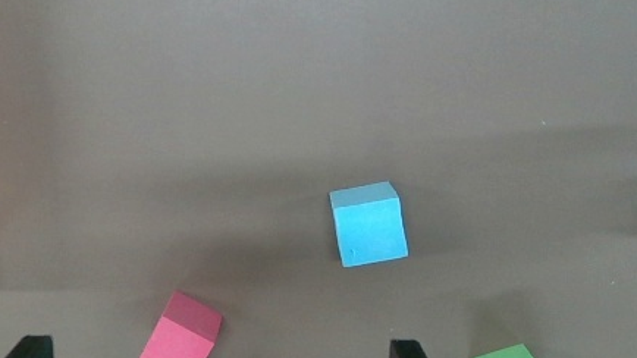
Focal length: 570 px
Prompt: Always grabbing the rightmost remaining item in view, which of the light blue block located at [367, 212] or the pink-red cube located at [182, 342] gets picked second? Return JSON.
Response: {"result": "the pink-red cube"}

Prompt: In image coordinates where x increases rightward, what sign, positive or negative, does the horizontal displacement from the pink-red cube located at [182, 342] to the light blue block located at [367, 212] have? Return JSON.
Response: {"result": "positive"}

Prompt: Starting a slow upward pan at the bottom of the picture, which would a viewer see before the other: the light blue block located at [367, 212] or the pink-red cube located at [182, 342]? Return JSON.
Response: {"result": "the pink-red cube"}

